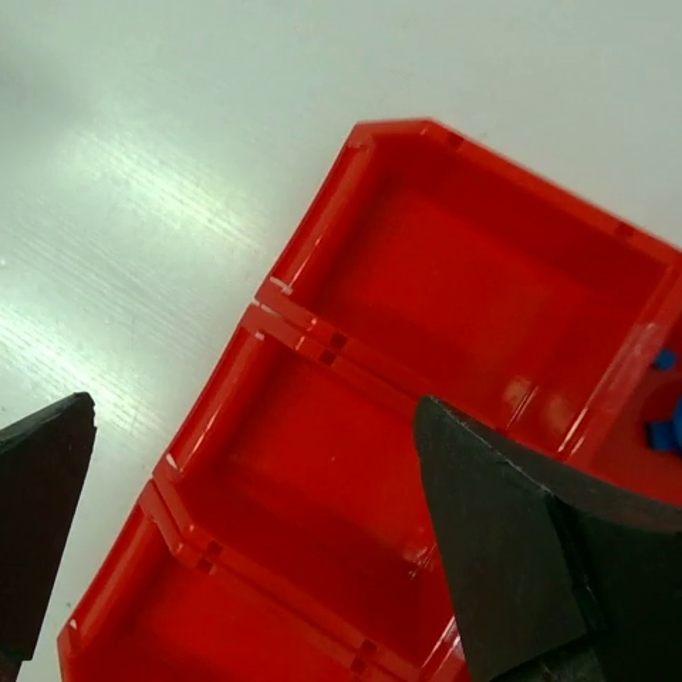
Q: The tray at (274, 291): still ahead of the fingertips after they advance 28 centimetres in the direction they face? Format: JSON
A: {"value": false}
